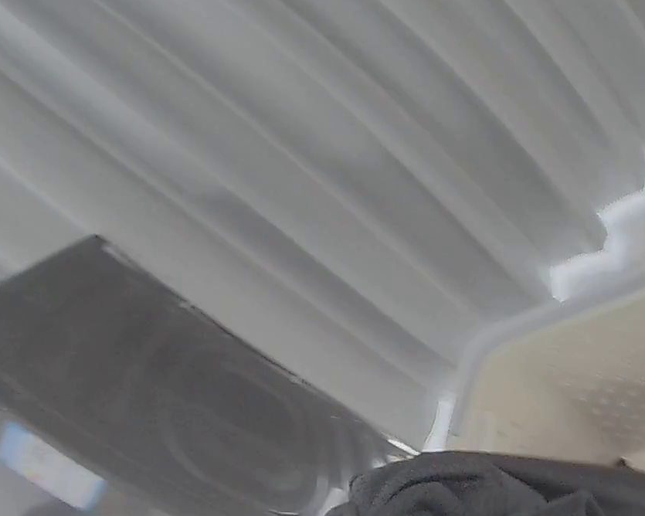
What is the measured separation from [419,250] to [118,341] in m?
0.584

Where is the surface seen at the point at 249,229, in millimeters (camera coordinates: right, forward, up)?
(-137, 750, 55)

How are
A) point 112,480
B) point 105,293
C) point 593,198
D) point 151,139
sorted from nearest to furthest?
point 112,480
point 105,293
point 151,139
point 593,198

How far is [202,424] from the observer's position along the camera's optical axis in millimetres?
495

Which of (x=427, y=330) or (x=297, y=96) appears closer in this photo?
(x=297, y=96)

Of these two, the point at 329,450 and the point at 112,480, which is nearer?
the point at 112,480

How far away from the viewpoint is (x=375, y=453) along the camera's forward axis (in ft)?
2.344

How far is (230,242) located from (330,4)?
0.478 m

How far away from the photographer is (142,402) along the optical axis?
0.454m

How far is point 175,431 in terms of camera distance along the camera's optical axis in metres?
0.454

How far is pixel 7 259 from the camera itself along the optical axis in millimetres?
716

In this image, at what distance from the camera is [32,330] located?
0.421m

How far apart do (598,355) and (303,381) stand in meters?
0.543

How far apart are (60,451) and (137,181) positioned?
1.737 feet

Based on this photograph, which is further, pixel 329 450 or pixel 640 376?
pixel 329 450

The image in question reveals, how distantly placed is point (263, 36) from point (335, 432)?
0.699 m

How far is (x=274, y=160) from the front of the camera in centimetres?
74.9

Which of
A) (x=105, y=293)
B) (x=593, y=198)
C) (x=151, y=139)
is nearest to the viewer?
(x=105, y=293)

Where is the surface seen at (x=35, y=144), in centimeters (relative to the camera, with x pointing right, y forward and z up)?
(-54.0, 66.5, 21.9)

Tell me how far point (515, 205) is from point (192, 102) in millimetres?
660

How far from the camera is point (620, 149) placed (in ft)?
2.364

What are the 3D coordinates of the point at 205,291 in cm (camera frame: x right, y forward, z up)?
(-21.8, 73.7, -6.0)

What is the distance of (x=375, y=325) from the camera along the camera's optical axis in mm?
806
